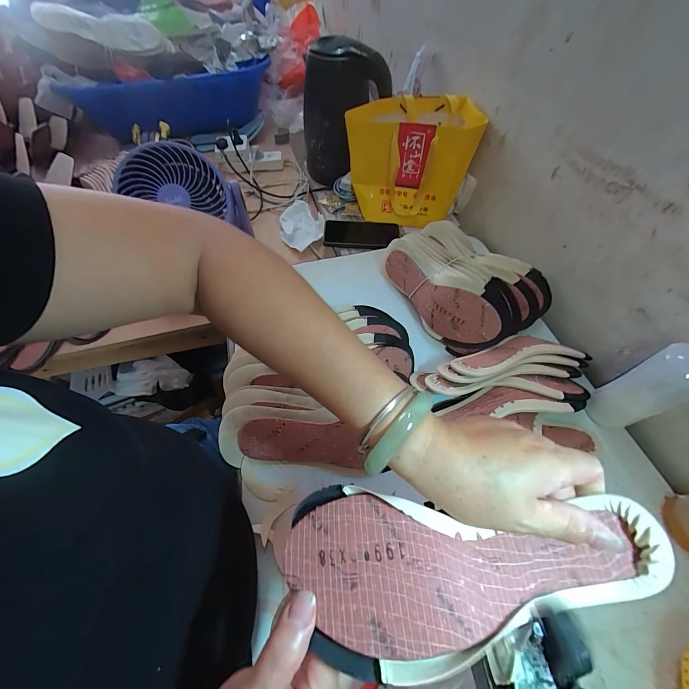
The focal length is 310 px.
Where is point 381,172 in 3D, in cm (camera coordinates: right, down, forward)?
(8.3, -38.4, 69.7)

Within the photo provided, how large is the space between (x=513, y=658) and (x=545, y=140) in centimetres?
62.8

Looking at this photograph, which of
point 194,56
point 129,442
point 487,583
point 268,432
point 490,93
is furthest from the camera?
point 194,56

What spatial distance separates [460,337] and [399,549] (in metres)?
0.34

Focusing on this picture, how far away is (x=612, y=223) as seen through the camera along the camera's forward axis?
41.8 cm

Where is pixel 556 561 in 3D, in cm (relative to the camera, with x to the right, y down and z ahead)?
(13.1, 13.3, 19.2)

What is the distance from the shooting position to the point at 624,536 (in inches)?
7.63

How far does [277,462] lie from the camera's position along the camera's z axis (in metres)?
0.40

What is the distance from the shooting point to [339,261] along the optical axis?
0.62 meters

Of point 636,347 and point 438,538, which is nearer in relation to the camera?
point 438,538

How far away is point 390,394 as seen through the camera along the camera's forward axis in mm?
210

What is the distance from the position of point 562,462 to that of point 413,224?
59.9 centimetres

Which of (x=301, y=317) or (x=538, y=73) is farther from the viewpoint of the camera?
(x=538, y=73)

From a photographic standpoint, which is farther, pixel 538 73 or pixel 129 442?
pixel 538 73

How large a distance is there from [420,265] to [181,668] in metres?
0.52

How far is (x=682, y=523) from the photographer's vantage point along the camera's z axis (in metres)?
0.35

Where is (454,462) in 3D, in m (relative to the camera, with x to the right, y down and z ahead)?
(0.068, 0.072, 0.192)

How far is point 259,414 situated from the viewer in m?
0.40

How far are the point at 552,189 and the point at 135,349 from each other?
0.78 metres

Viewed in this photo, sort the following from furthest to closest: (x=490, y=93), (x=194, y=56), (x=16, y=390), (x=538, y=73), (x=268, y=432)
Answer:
1. (x=194, y=56)
2. (x=490, y=93)
3. (x=538, y=73)
4. (x=268, y=432)
5. (x=16, y=390)

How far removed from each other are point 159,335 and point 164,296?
413 millimetres

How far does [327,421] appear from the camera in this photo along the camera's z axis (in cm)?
39.3

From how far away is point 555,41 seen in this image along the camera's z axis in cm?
44.9
